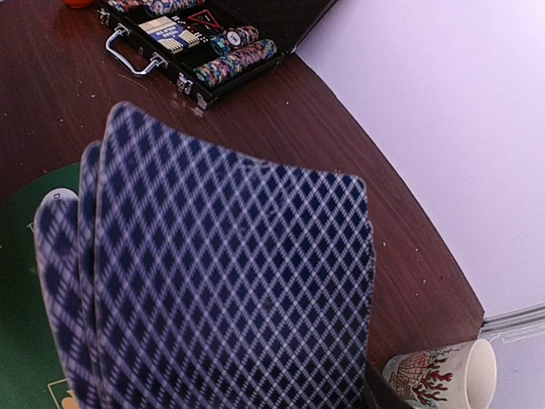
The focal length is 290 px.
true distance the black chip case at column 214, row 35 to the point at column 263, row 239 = 48.6cm
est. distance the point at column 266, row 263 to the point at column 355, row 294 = 2.4cm
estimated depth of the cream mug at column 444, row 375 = 24.1cm
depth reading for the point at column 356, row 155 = 49.4cm
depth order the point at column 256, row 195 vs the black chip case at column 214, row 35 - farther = the black chip case at column 214, row 35
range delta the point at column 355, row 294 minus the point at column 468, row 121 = -33.7cm
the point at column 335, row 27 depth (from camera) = 48.3cm
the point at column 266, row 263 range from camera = 6.3cm
